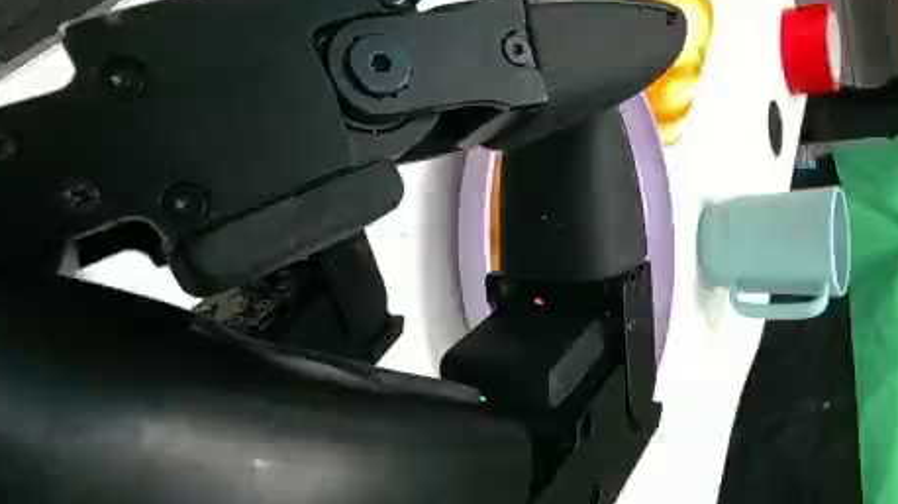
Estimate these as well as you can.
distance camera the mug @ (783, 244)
Roughly 53.0 centimeters
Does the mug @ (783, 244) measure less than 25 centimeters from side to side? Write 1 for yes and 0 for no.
1
